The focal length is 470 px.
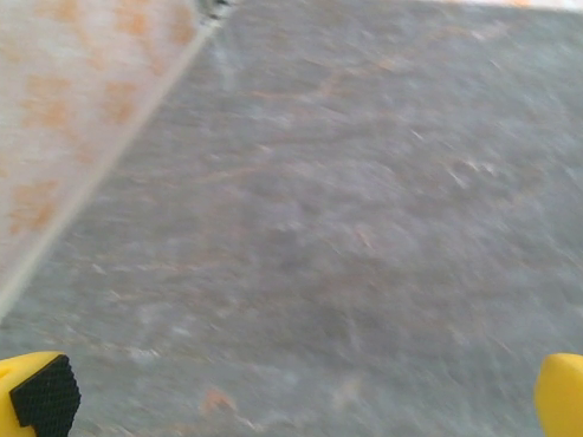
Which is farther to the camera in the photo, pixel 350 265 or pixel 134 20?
pixel 134 20

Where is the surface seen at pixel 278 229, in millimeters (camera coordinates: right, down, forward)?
(-9, 8, 336)

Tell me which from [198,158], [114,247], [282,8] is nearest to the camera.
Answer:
[114,247]

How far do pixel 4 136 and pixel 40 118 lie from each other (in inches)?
1.50

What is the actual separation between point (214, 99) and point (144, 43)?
0.144 metres

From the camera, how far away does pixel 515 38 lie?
41.9 centimetres

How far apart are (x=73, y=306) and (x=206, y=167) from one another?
143 mm

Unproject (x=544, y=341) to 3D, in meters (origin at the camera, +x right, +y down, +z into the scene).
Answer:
(0.145, 0.071, 0.264)

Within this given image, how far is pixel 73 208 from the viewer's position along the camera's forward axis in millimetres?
377

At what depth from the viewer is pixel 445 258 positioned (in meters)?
0.303

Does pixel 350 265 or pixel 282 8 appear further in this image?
pixel 282 8

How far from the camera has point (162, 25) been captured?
525 mm

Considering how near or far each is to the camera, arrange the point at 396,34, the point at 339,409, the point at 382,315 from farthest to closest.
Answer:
the point at 396,34, the point at 382,315, the point at 339,409

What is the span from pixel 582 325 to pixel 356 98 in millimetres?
243

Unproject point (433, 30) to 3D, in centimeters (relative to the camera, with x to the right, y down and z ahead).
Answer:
(13.8, -18.4, 44.3)

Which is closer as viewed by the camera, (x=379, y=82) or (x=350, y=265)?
(x=350, y=265)

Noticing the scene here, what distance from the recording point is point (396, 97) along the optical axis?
39.7 centimetres

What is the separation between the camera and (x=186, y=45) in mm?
571

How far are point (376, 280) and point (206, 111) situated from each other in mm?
227

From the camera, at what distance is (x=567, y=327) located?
0.266 m

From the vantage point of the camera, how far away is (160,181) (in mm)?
380

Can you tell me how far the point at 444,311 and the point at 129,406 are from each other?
197 millimetres

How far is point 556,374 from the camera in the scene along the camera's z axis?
0.287 feet
